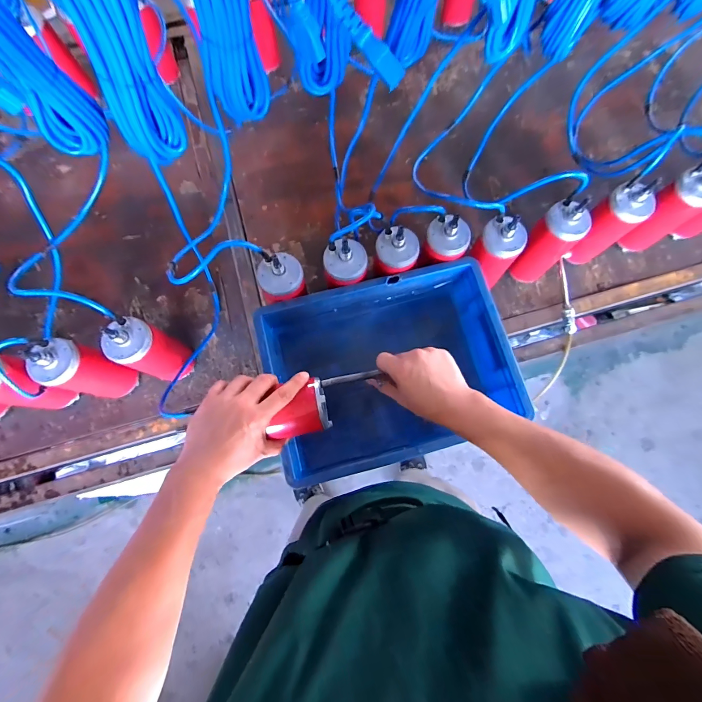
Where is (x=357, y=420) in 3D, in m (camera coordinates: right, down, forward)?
(0.012, 0.133, 0.658)

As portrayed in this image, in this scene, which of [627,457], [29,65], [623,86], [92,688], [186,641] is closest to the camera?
[92,688]

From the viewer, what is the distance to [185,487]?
0.38m

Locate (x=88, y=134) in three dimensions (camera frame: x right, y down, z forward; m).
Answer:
(-0.335, -0.277, 0.438)

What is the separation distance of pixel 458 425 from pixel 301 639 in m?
0.27

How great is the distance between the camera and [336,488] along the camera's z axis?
1354 millimetres

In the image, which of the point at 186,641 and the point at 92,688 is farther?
the point at 186,641

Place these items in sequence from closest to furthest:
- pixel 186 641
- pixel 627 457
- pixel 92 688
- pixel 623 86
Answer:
pixel 92 688, pixel 623 86, pixel 186 641, pixel 627 457

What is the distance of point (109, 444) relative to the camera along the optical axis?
2.178 feet

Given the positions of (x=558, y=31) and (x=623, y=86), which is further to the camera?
(x=623, y=86)

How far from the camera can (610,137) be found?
0.82 m

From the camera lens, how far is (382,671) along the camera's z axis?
8.74 inches

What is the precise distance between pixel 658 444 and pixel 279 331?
164.9 centimetres

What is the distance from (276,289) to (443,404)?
1.036 feet

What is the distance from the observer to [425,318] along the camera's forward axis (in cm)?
69.1

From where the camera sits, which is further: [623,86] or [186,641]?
[186,641]

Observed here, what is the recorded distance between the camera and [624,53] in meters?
0.91

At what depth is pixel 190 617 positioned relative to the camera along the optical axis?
121.9 cm

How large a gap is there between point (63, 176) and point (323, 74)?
2.375 feet

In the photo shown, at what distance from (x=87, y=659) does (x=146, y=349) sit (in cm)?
37.7

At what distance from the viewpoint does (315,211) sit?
778 millimetres

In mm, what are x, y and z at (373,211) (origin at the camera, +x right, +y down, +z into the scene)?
(34, -213, 524)

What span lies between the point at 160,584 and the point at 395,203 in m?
0.76
